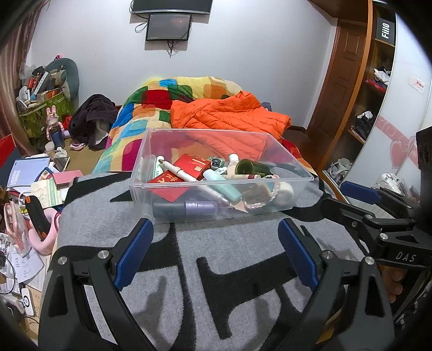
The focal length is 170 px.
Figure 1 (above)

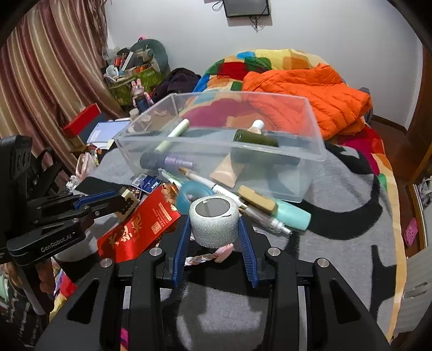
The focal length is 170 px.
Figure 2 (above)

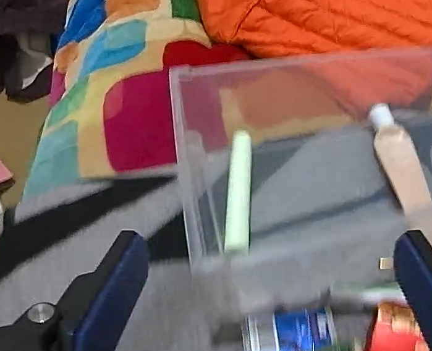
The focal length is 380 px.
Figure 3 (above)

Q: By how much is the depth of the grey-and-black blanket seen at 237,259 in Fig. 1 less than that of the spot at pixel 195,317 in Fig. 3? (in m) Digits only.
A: 0.030
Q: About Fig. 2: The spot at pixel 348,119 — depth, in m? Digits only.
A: 0.335
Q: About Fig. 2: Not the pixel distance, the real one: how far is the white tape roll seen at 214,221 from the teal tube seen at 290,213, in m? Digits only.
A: 0.090
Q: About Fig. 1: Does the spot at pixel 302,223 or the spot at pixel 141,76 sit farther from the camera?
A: spot at pixel 141,76
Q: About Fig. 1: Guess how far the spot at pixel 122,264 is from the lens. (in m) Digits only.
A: 0.062
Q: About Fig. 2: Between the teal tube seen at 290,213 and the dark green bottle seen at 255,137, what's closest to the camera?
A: teal tube
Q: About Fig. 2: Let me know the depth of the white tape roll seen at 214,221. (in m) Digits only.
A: 0.110
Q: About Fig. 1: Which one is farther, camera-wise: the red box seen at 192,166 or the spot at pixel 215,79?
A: spot at pixel 215,79
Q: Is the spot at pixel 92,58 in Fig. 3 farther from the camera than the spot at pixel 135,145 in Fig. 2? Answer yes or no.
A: Yes.
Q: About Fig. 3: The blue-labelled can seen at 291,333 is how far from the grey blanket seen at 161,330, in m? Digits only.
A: 0.075
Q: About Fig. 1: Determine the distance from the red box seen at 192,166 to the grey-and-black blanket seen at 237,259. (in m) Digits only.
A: 0.168
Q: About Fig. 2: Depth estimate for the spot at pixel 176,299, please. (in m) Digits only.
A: 0.121
